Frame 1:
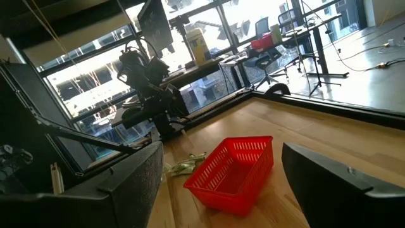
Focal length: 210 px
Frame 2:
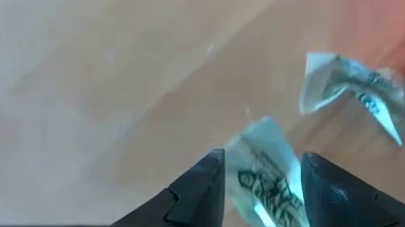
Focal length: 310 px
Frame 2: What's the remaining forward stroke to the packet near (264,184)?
The packet near (264,184) is 1.4 cm ahead.
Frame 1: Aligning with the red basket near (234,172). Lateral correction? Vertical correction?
Shift it 4.5 cm to the right and 19.8 cm down.
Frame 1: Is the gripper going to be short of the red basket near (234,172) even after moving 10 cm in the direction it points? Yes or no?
yes
